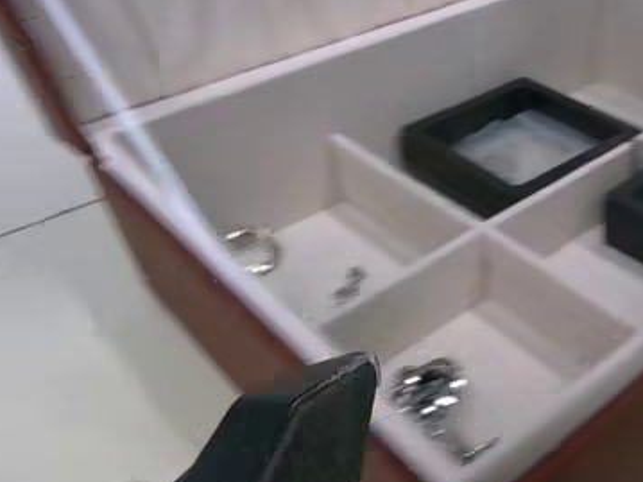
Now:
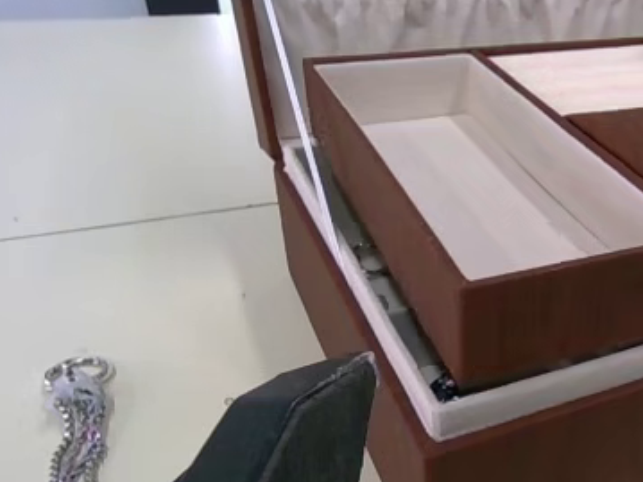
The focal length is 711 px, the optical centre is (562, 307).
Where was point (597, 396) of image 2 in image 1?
[626, 388]
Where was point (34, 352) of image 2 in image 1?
out of view
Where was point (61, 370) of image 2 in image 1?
out of view
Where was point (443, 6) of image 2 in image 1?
out of view
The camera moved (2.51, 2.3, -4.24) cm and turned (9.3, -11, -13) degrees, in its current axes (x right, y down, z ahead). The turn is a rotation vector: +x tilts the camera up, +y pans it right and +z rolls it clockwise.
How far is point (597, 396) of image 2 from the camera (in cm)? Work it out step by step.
In image 1: (626, 388)
Lens distortion: small
With the camera's turn undone = (626, 388) rotated by (-9.3, 11, 13) degrees = (736, 542)
Disparity in y = 542 − 396 = 146 px
Pixels from centre = 542 − 307 = 235 px
Depth = (focal length × move down − pixels from centre × move ahead) / disparity = (711 × 2.3 − 235 × (-4.24)) / 146 = (1635.3 − (-996.4)) / 146 = 2631.7 / 146 = 18.0 cm
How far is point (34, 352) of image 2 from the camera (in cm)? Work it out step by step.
In image 1: out of view, so can't triangulate
Estimated depth ≈ 24.8 cm
